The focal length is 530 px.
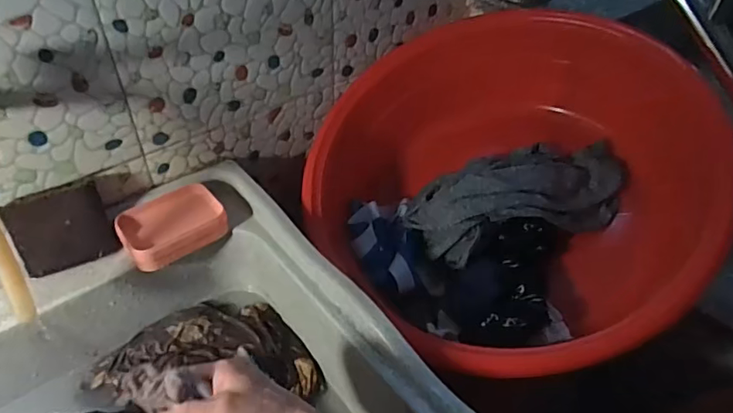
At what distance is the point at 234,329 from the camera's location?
0.717m

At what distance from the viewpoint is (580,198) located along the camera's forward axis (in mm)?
742

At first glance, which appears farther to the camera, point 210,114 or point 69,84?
point 210,114

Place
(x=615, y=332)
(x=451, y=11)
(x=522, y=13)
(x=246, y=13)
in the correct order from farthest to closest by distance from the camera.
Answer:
(x=451, y=11) > (x=522, y=13) > (x=246, y=13) > (x=615, y=332)

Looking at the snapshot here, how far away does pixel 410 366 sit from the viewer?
538mm

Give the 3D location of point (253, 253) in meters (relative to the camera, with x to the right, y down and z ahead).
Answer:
(-0.150, 0.062, 0.705)

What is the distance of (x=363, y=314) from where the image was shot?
22.68 inches

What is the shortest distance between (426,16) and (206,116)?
0.394 metres

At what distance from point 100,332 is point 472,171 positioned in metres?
0.542

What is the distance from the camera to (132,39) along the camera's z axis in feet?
1.926

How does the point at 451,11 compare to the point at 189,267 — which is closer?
the point at 189,267

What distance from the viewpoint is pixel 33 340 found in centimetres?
60.5

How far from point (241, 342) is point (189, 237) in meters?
0.162

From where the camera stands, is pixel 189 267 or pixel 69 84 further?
pixel 189 267

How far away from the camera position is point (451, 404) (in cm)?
50.6

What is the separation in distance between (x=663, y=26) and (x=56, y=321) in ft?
3.080

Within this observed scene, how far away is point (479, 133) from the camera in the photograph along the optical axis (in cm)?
81.9

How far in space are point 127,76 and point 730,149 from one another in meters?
0.672

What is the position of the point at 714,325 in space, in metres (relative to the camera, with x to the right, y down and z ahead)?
(0.506, 0.173, 0.768)

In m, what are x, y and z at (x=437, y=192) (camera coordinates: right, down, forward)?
(0.104, -0.021, 0.777)

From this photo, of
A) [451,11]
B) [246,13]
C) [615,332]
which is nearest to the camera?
[615,332]

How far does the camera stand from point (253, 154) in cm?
78.7

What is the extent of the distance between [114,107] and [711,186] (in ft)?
2.213
